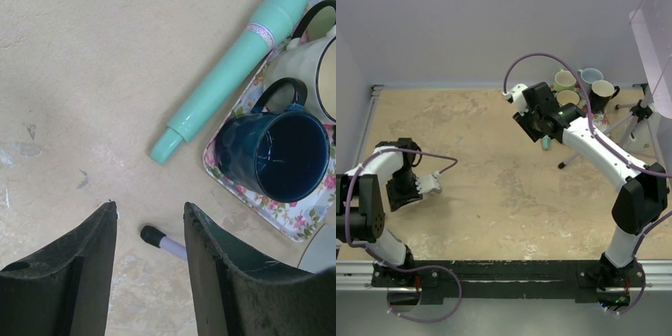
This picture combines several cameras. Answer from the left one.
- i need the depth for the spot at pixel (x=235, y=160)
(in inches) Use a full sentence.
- From the viewpoint of this photo, the spot at pixel (x=235, y=160) is 12.4 inches away.
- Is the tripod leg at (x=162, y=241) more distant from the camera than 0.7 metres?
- Nope.
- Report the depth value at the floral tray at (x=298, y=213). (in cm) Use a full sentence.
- Looking through the camera, the floral tray at (x=298, y=213) is about 43.0 centimetres away.
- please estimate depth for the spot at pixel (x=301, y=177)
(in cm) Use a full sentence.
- In this image, the depth of the spot at pixel (x=301, y=177) is roughly 32.7 centimetres.
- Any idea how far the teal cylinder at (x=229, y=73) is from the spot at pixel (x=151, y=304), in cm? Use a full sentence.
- The direct distance between the teal cylinder at (x=229, y=73) and the spot at pixel (x=151, y=304) works out to 28.4 centimetres.
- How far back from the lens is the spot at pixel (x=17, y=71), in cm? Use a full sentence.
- The camera sees the spot at pixel (x=17, y=71) at a depth of 27.1 centimetres.
